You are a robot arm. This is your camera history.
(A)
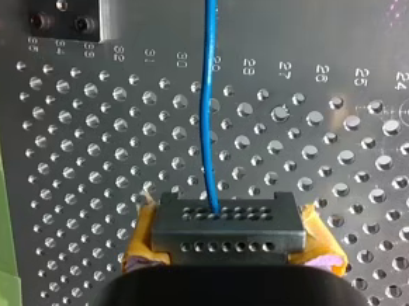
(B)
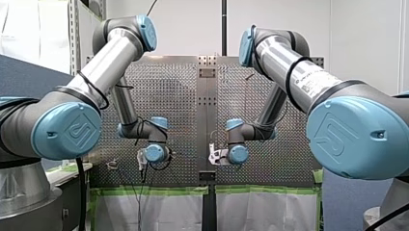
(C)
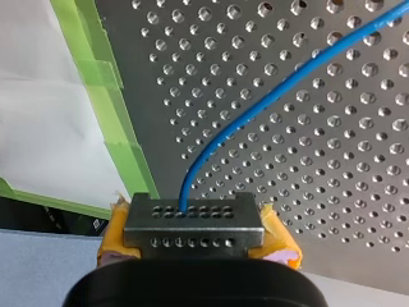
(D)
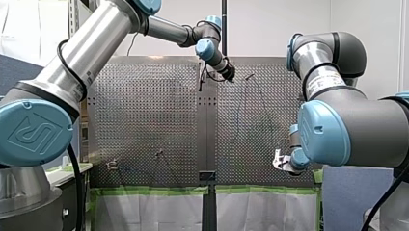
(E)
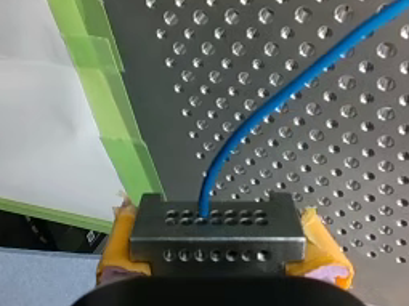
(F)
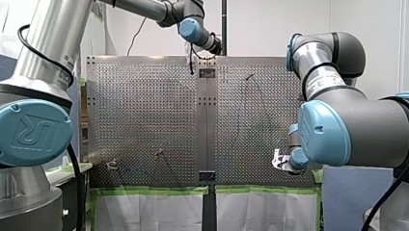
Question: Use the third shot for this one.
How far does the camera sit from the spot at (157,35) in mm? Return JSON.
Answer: {"value_mm": 279}

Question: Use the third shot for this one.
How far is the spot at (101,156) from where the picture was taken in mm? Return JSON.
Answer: {"value_mm": 410}

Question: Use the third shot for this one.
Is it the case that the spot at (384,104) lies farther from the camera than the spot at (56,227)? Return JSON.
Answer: {"value": false}

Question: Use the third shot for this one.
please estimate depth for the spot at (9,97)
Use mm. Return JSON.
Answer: {"value_mm": 422}

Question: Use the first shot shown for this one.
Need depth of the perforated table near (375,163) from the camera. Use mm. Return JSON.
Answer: {"value_mm": 231}

